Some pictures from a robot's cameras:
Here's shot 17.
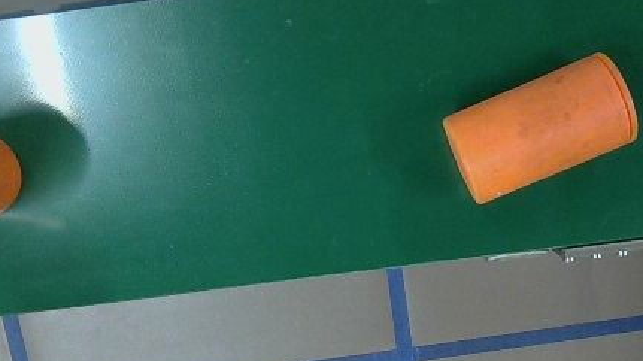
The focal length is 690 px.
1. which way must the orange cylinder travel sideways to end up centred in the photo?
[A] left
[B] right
[A] left
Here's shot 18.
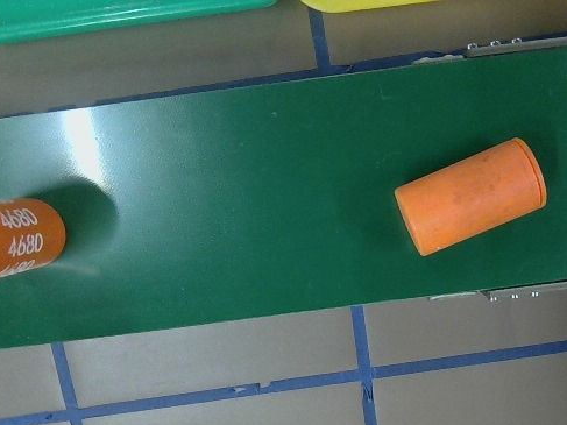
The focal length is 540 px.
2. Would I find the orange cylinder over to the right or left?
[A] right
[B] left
[A] right
